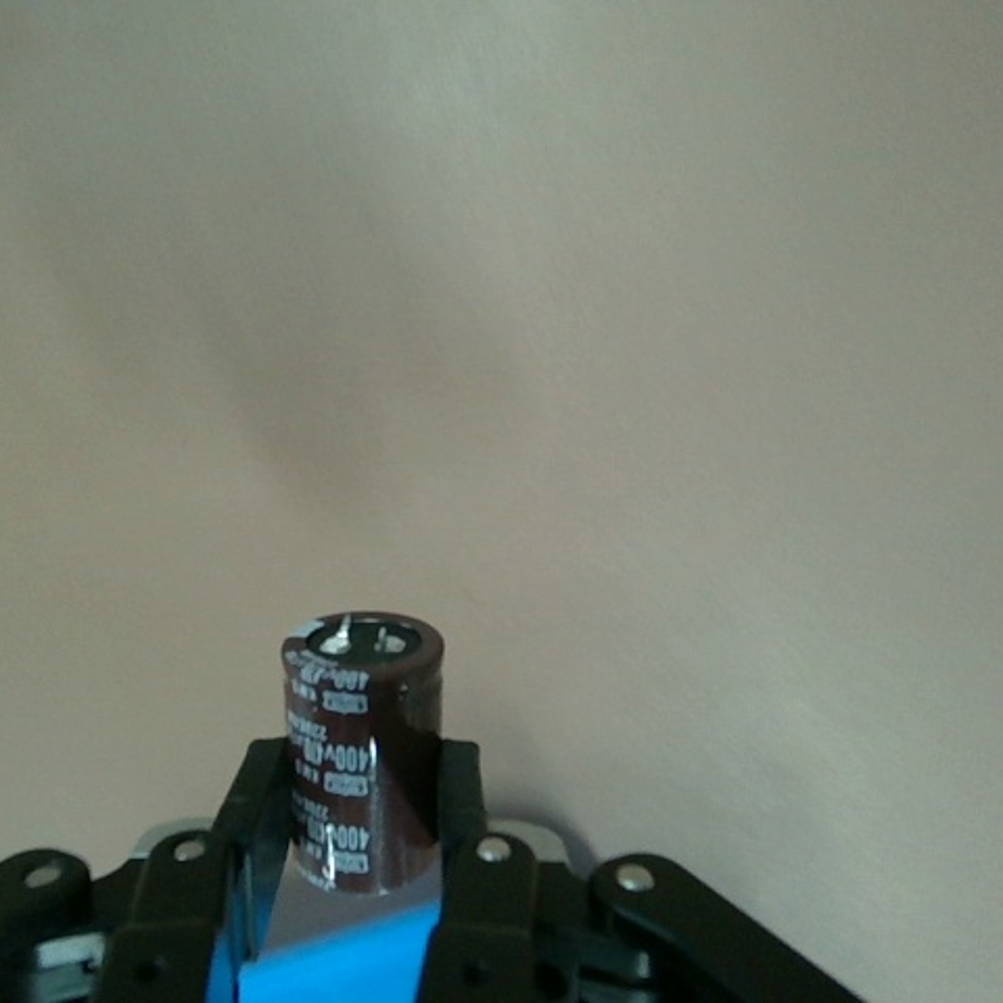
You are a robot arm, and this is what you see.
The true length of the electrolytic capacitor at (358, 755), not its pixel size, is 0.049 metres.
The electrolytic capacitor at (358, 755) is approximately 0.026 metres in width.
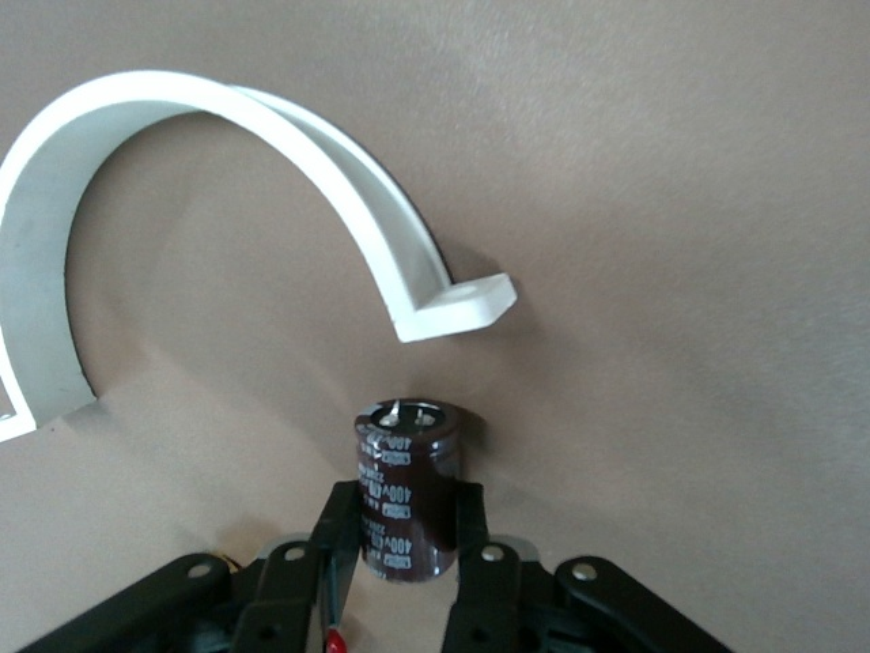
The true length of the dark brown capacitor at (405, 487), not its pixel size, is 0.050 metres.
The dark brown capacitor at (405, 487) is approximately 0.026 metres in width.
